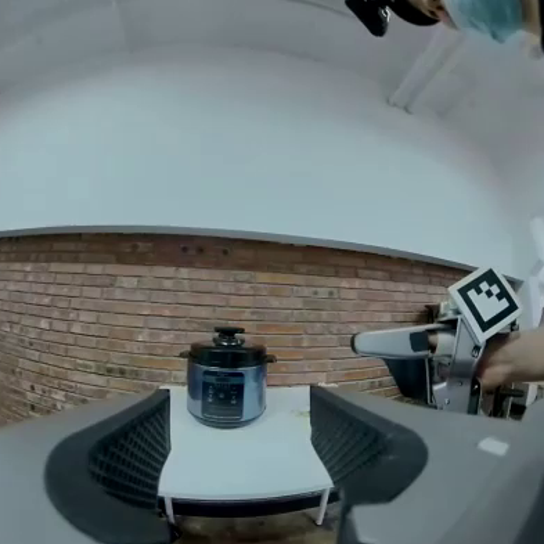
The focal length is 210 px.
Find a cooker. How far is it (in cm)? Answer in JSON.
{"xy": [227, 379], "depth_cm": 51.2}
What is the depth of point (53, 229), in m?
0.783
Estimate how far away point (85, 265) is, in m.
0.889
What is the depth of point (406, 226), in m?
0.971
